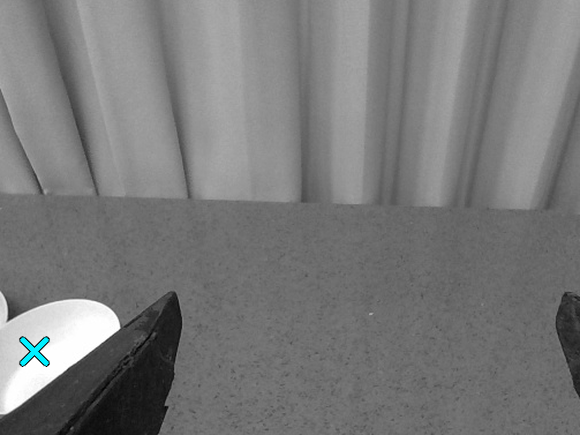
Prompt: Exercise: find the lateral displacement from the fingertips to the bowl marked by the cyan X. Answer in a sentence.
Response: In the left-right direction, the bowl marked by the cyan X is displaced from the claw by 282 mm left.

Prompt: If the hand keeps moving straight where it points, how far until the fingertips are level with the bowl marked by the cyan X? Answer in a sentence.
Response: In the pointing direction, the distance still to close between the jaws and the bowl marked by the cyan X is 224 mm.

